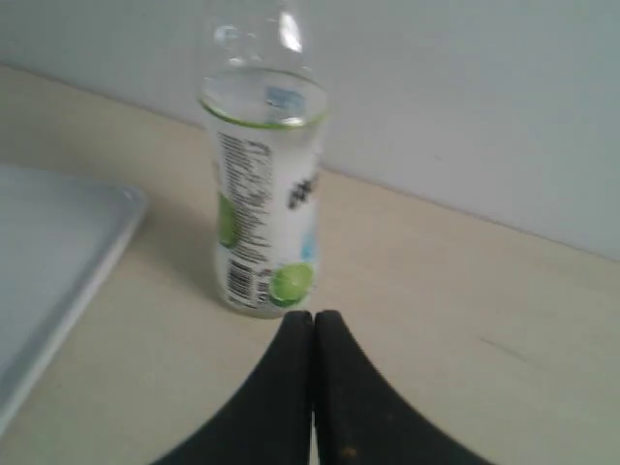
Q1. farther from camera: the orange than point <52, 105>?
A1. not in the image

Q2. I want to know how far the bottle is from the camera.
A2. 10.1 in

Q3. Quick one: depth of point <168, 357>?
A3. 11.4 in

